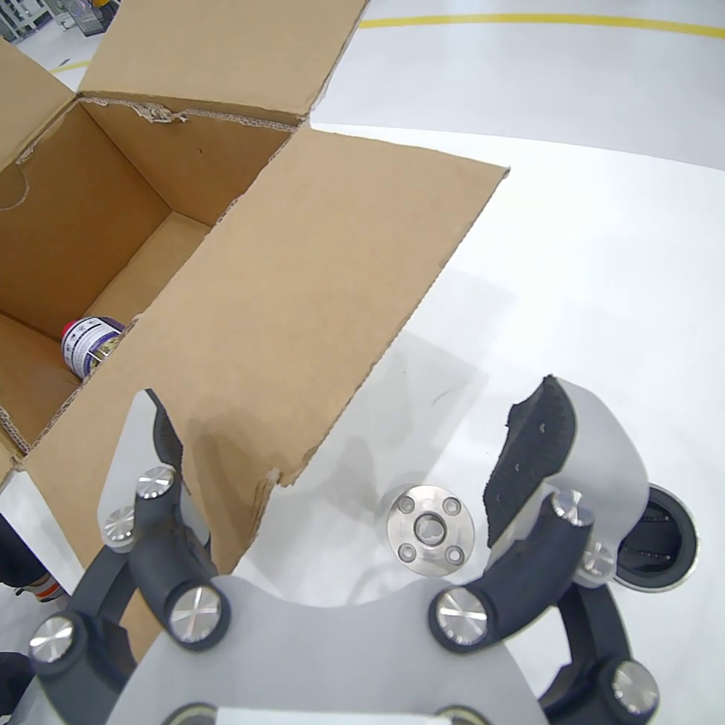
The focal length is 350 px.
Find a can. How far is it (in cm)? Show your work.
Location: (89, 341)
Edges: (66, 364), (106, 316)
Size in the image = sqrt((106 - 66)**2 + (364 - 316)**2) = 62 px
Physical size ~ 5.6 cm
Distance from the camera = focal length * physical size / size in the image = 350 * 5.6 / 62 = 31.6 cm
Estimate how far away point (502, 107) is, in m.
1.259
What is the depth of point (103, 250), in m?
0.408
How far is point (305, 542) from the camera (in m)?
0.272
